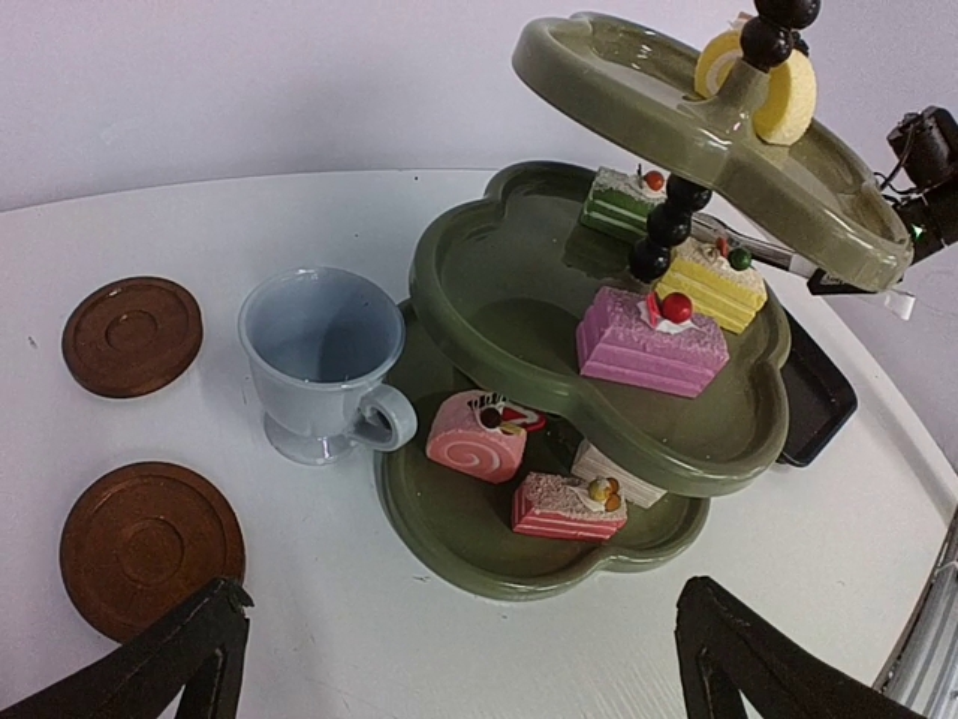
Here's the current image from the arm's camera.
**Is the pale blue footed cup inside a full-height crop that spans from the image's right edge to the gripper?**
No.

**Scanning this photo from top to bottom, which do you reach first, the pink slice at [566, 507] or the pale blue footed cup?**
The pale blue footed cup.

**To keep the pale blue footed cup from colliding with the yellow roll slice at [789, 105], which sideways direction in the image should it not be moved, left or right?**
Right.

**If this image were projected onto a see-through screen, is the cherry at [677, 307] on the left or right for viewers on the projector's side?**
Right.

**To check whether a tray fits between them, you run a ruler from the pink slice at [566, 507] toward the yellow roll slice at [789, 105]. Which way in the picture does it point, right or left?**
Right.

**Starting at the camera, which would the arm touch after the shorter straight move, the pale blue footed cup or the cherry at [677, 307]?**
The cherry.

